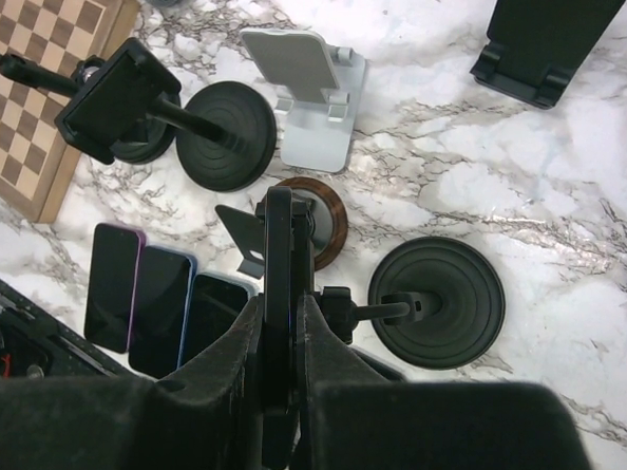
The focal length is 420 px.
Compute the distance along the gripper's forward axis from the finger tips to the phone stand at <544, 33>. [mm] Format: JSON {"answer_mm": 209}
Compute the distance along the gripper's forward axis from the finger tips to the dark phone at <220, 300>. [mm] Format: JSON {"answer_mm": 155}
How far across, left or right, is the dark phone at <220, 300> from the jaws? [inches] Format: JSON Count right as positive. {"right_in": -3.0}
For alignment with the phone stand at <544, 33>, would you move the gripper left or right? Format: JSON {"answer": "right"}
